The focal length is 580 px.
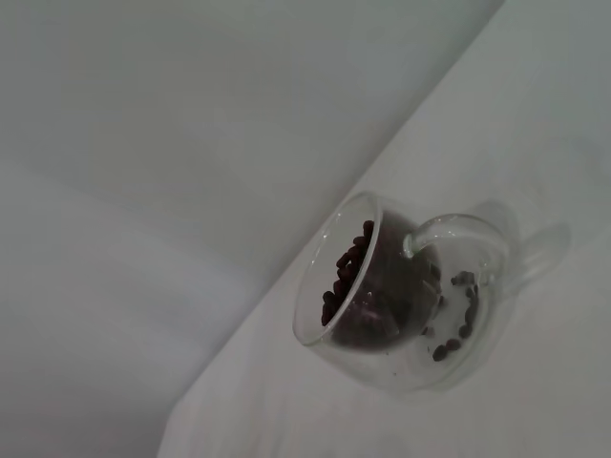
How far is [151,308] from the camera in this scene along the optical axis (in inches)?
30.45

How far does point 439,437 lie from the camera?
29.3 centimetres

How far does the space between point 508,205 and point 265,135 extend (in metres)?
0.302

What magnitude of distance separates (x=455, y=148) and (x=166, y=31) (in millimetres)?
270

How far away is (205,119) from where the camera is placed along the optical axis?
0.562 meters

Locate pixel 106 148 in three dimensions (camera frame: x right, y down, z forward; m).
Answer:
(-0.209, -0.084, 0.593)

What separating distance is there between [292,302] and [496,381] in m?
0.353

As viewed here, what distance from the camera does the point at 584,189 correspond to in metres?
0.272

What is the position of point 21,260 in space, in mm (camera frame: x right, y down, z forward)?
(-357, 36, 718)

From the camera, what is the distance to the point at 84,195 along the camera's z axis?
64.0 cm

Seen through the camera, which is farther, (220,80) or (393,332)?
(220,80)

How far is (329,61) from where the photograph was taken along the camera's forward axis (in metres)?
0.512

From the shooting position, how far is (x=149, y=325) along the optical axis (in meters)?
0.801

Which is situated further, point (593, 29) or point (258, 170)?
point (258, 170)

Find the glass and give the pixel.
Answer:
(397, 309)

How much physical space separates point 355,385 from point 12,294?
55.9 cm

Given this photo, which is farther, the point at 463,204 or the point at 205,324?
the point at 205,324

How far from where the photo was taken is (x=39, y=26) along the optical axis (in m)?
0.507
